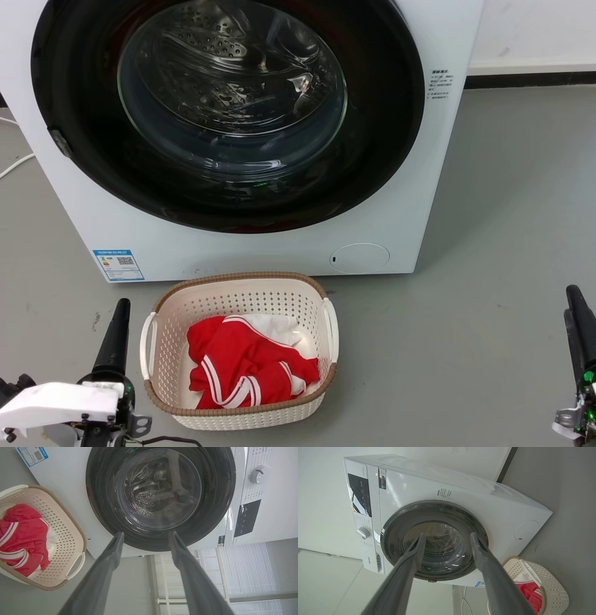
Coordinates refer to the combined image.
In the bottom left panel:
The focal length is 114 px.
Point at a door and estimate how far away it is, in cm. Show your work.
Position in the image: (217, 493)
Edge pixels: (88, 499), (231, 499)
Size in the image = 231 − 88 = 143 px
Physical size ≈ 49.1 cm
Depth = focal length × physical size ÷ size in the image = 114 × 49.1 ÷ 143 = 39.1 cm
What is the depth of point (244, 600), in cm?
166.3
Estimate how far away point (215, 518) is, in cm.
40.2
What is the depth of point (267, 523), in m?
0.469
